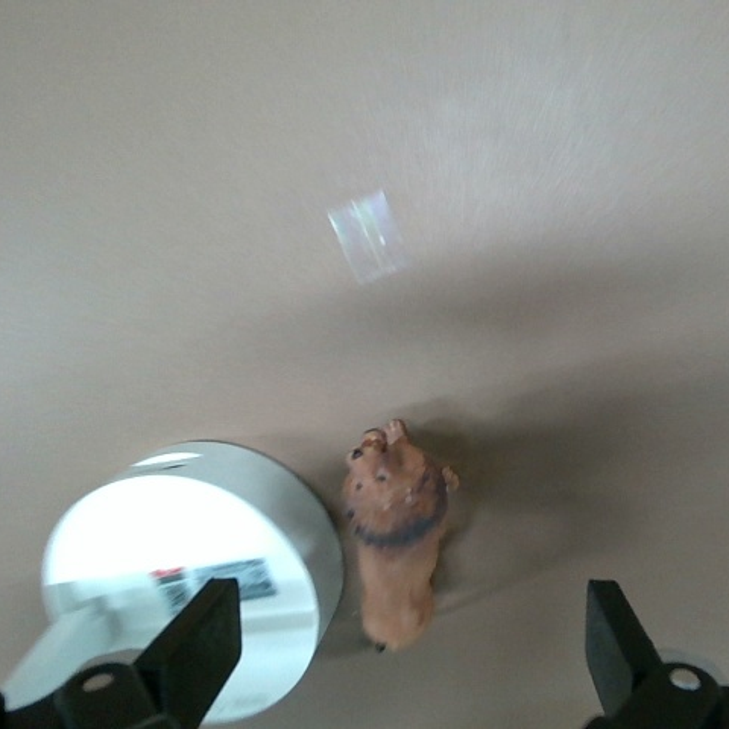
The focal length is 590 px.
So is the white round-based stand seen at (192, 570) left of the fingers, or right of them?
Left
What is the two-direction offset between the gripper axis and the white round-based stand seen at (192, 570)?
0.099 metres to the left / 0.028 metres down
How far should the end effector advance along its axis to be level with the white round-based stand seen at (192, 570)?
About 0.078 metres
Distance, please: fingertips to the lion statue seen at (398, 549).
About 0.025 metres
